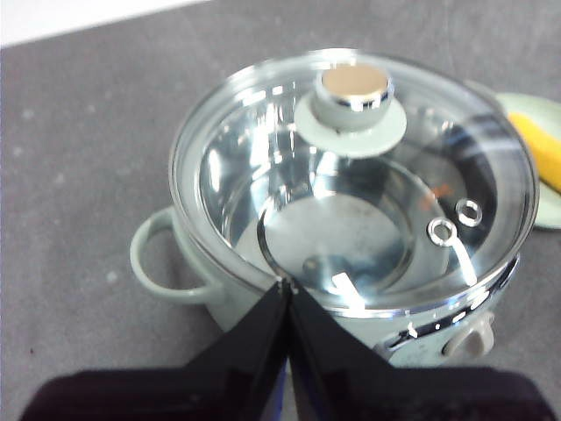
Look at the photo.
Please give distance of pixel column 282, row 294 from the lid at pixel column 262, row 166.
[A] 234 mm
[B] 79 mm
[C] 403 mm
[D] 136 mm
A

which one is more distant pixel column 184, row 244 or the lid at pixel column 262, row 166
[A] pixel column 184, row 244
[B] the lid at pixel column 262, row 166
B

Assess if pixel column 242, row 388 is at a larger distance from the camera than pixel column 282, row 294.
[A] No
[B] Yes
A

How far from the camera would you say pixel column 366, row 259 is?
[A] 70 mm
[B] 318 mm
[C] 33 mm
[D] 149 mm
B

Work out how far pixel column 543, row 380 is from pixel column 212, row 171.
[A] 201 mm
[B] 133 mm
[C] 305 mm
C

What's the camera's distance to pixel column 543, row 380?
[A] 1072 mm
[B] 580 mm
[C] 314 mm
C

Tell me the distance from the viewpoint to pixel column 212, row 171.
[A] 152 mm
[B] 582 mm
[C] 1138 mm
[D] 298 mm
D

